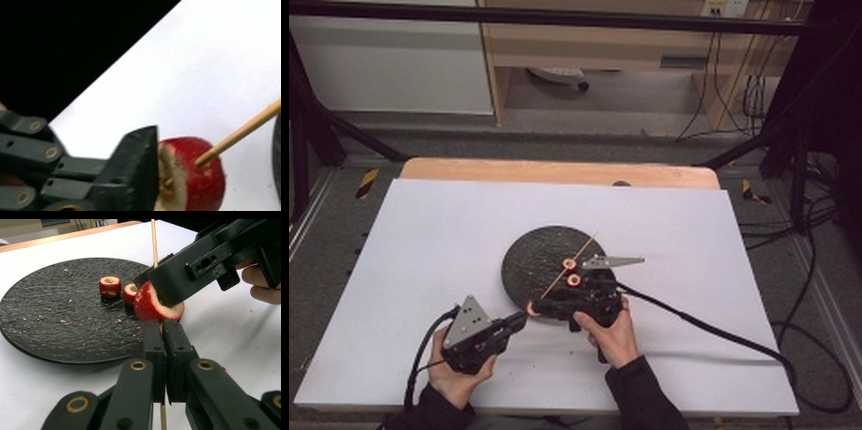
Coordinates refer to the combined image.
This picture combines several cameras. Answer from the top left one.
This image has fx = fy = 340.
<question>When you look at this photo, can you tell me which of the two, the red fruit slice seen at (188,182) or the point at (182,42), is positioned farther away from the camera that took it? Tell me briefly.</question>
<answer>The more distant is the point at (182,42).</answer>
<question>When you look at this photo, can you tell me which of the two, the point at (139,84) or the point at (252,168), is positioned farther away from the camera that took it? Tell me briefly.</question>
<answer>The more distant is the point at (139,84).</answer>
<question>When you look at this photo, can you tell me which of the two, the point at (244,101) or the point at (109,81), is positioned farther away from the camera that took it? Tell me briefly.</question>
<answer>The more distant is the point at (109,81).</answer>
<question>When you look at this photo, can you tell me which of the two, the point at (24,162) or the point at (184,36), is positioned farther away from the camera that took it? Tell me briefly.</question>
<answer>The more distant is the point at (184,36).</answer>
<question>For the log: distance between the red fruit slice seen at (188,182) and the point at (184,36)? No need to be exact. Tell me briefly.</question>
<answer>~12 inches</answer>
